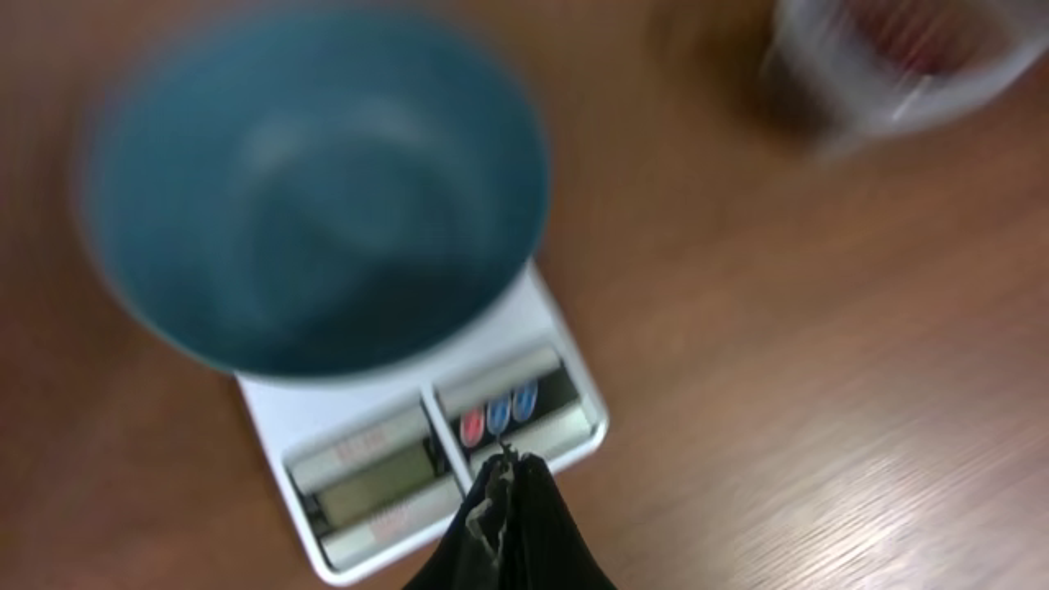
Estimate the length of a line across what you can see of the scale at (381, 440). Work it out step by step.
Actual size ≈ 15.6 cm
Edges: (279, 486), (580, 360)
Size in pixels = √((580 − 279)² + (486 − 360)²) = 326 px
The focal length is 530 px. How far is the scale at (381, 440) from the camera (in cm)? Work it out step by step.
Distance = focal length × actual size / size in pixels = 530 × 15.6 / 326 = 25.4 cm
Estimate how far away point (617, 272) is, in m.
0.322
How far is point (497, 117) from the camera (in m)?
0.238
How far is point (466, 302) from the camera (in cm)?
25.0
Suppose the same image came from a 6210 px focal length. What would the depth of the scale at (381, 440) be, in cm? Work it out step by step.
Distance = focal length × actual size / size in pixels = 6210 × 15.6 / 326 = 297.2 cm
